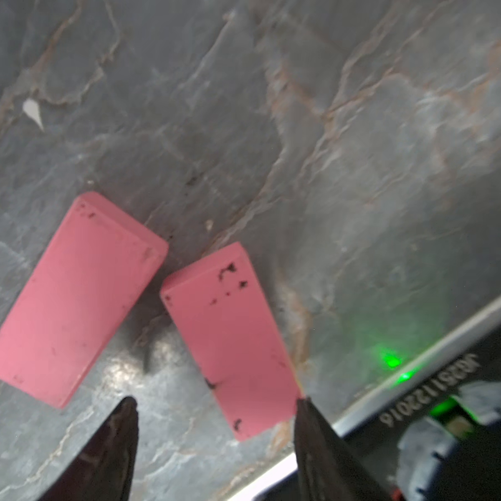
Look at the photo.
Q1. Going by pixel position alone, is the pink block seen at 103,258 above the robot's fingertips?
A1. yes

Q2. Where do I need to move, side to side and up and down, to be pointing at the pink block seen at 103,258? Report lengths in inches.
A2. 1.3 to the left / 2.0 up

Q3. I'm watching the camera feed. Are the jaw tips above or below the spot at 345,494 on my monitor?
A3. above

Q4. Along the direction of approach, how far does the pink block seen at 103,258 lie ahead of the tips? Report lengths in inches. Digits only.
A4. 0.2

